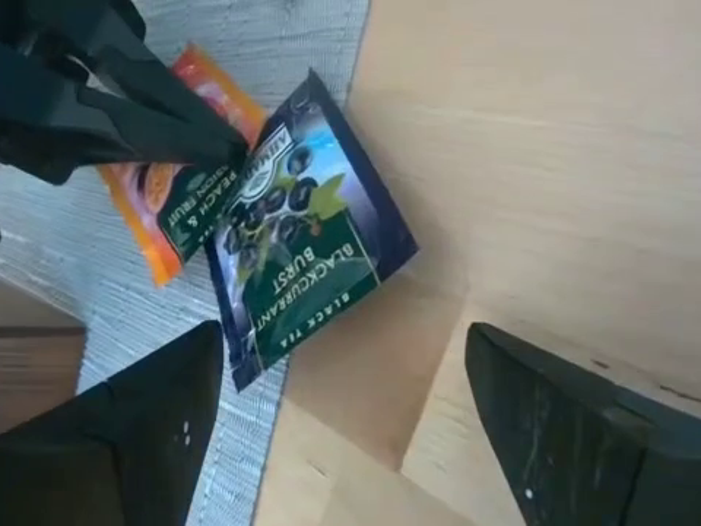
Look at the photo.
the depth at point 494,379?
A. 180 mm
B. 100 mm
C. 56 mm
B.
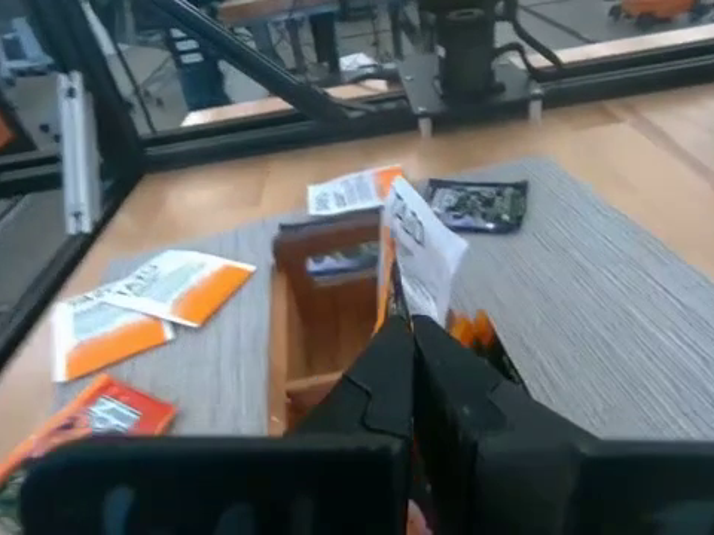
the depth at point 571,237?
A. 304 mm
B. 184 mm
A.
